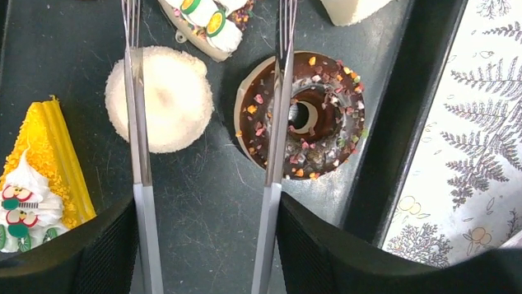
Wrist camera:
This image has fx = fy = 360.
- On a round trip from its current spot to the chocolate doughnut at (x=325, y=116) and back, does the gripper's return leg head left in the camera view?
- Yes.
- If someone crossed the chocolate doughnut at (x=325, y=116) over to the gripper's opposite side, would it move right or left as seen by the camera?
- Left.
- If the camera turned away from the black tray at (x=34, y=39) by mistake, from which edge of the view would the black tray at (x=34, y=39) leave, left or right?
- Left.
